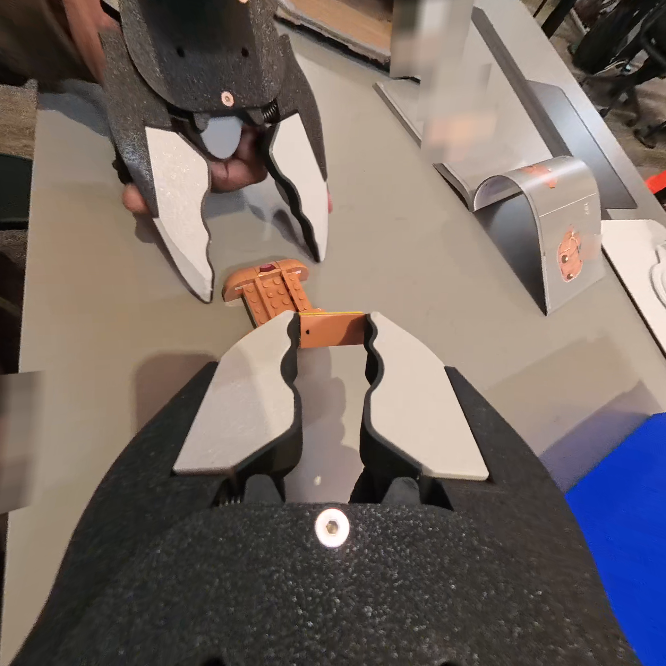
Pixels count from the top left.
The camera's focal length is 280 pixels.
<question>Does the open instruction booklet at (533, 202) lie beyond 120 mm of the camera? Reply YES or NO.</question>
<answer>YES.</answer>
<question>Does the white sheet at (630, 248) lie beyond 200 mm of the camera? Reply YES or NO.</question>
<answer>YES.</answer>
<question>Does the build at (274, 292) lie beyond 300 mm of the camera? Reply YES or NO.</question>
<answer>NO.</answer>
<question>Does pixel (168, 412) lie beyond 100 mm of the camera? Reply YES or NO.</question>
<answer>NO.</answer>
<question>Does pixel (249, 196) lie beyond 400 mm of the camera? Reply YES or NO.</question>
<answer>NO.</answer>
<question>Does pixel (25, 608) lie beyond 300 mm of the camera? Reply YES or NO.</question>
<answer>NO.</answer>
